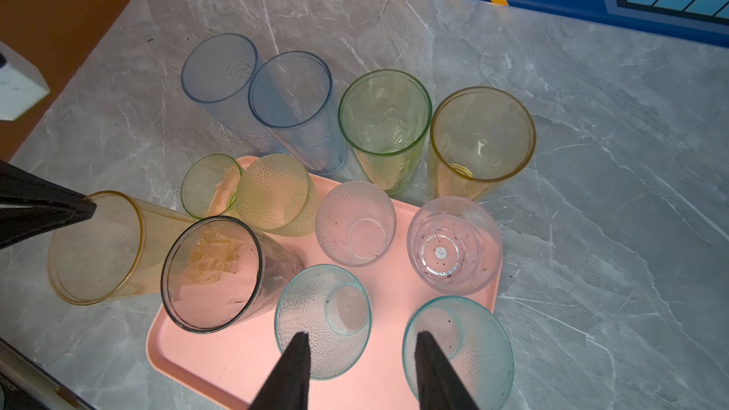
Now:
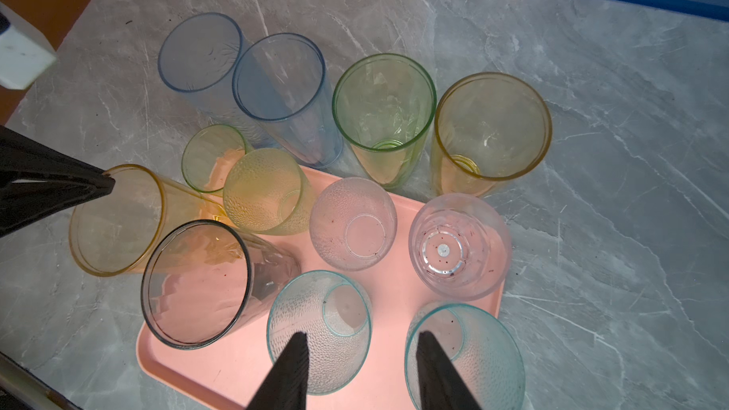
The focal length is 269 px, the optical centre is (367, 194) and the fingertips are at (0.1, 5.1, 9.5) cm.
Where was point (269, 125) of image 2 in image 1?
[280, 132]
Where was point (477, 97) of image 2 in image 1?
[469, 109]
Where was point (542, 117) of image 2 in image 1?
[527, 126]
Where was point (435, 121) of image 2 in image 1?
[431, 129]
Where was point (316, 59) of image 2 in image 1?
[323, 74]
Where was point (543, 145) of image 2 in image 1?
[528, 151]
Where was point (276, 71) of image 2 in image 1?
[287, 85]
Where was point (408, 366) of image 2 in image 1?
[406, 363]
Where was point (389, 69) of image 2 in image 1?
[390, 84]
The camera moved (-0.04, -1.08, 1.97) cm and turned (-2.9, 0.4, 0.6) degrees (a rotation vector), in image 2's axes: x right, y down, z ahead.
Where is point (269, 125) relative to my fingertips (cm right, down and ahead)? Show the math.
Same point in image 1: (280, 132)
Lens distortion: small
With the camera's turn undone = (280, 132) rotated by (2.9, -0.4, -0.6) degrees = (276, 118)
Disparity in x = 276 - 269 = 7 px, too small to triangulate
Depth ≈ 22.5 cm
Right of the camera ≈ -8.2 cm
Down from the camera ≈ -5.4 cm
From the fingertips = (right, down, depth) - fingertips = (-8.2, -5.4, 22.5) - (0.1, 5.1, 9.5) = (-8.3, -10.5, 13.0) cm
Between the fingers? no
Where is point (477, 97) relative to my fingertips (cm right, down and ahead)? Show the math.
Same point in image 1: (469, 109)
Lens distortion: small
With the camera's turn undone = (469, 109) rotated by (2.9, -0.4, -0.6) degrees = (468, 93)
Disparity in x = 468 - 477 = -9 px, too small to triangulate
Depth ≈ 22.3 cm
Right of the camera ≈ 9.1 cm
Down from the camera ≈ -7.5 cm
From the fingertips = (right, down, depth) - fingertips = (9.1, -7.5, 22.3) - (0.1, 5.1, 9.5) = (9.0, -12.6, 12.8) cm
Between the fingers? no
